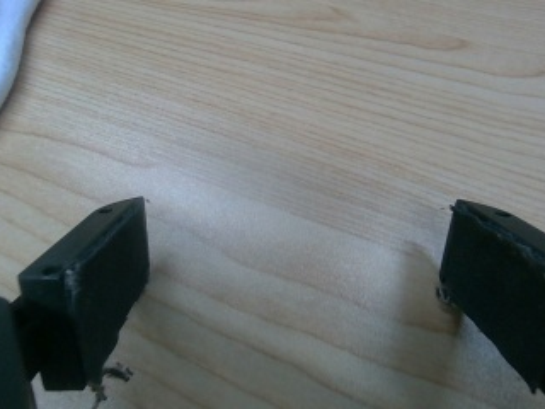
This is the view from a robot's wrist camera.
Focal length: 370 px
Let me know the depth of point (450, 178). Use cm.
11.8 centimeters
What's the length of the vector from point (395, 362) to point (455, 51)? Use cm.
11.8 centimeters
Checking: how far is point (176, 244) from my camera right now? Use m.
0.104 meters
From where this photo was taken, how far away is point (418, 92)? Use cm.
13.4 centimeters
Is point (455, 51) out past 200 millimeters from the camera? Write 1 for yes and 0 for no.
0
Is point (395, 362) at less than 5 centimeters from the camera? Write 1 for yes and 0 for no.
0
